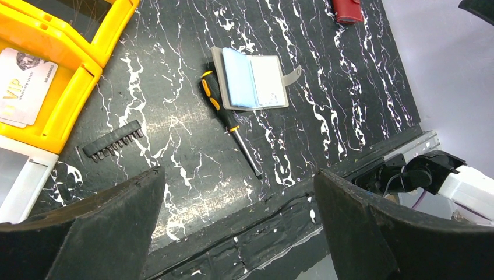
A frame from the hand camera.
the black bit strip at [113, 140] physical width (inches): 1.0
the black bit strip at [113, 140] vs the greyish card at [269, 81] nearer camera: black bit strip
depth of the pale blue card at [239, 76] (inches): 16.4
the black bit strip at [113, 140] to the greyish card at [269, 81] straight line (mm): 280
